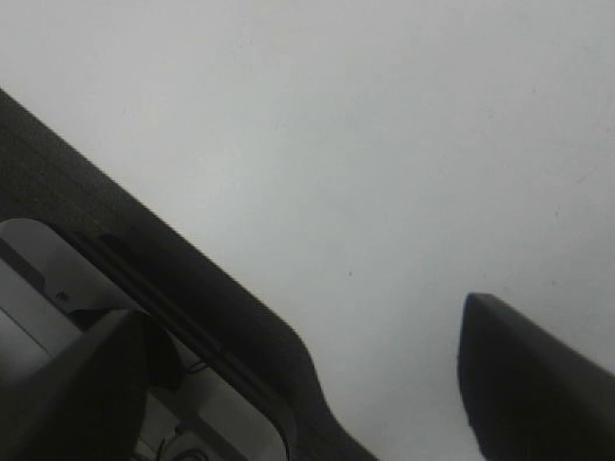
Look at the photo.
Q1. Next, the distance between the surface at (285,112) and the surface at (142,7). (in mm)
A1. 116

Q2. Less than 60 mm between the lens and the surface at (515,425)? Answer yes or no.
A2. No.

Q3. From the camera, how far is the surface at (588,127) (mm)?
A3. 323

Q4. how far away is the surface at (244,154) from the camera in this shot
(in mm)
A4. 340

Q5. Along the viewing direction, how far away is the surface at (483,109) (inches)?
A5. 12.9

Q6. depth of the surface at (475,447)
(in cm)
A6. 11.4

